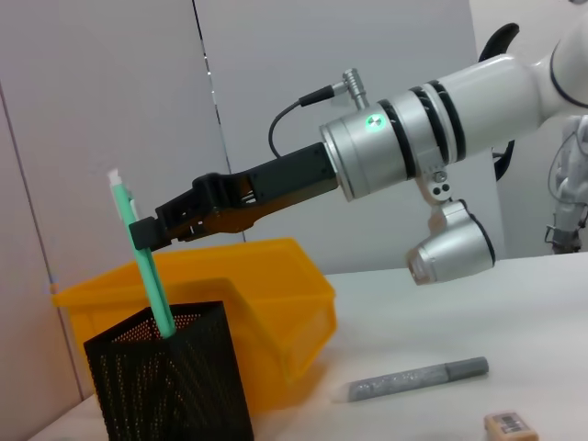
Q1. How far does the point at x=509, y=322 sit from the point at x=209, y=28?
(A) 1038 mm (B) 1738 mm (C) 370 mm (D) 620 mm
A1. D

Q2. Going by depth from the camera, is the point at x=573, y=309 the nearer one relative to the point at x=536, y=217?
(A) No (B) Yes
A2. B

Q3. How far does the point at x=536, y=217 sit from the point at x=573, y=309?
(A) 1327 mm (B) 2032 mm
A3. B

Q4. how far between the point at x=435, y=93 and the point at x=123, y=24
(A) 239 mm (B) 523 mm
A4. B

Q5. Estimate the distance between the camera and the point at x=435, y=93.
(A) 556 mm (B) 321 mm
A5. B

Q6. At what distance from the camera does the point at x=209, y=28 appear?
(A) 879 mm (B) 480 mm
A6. A

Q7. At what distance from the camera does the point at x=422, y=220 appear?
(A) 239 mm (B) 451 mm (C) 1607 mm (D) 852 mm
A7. D

